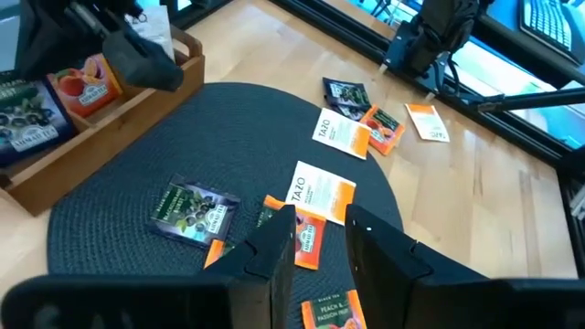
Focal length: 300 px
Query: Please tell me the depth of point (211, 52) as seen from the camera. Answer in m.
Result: 0.455 meters
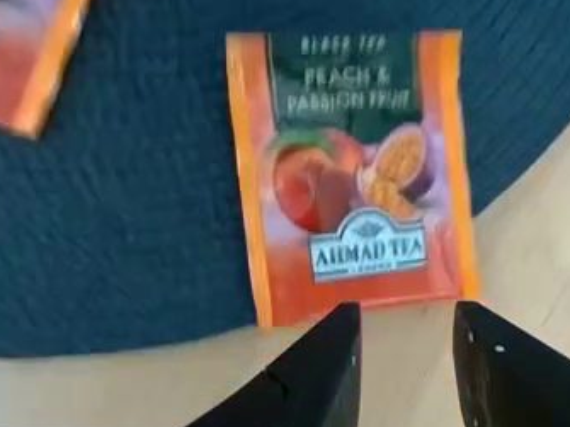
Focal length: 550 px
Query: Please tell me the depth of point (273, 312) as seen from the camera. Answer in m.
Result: 0.145 meters
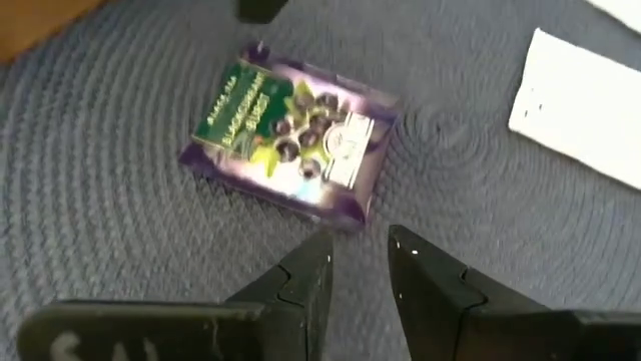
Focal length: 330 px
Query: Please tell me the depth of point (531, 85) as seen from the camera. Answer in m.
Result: 0.172 meters
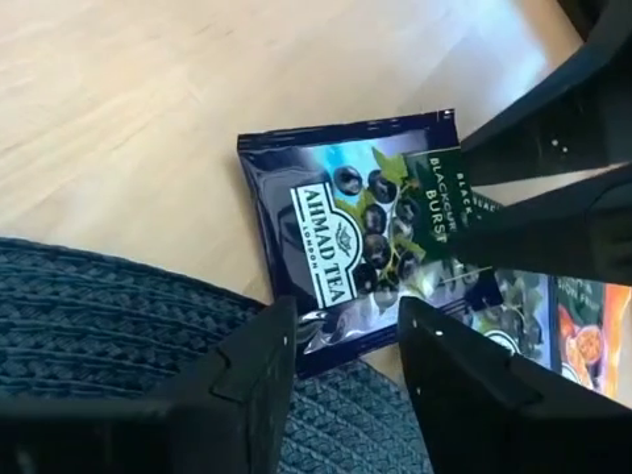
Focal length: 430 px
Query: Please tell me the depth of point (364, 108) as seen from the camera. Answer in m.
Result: 0.132 meters
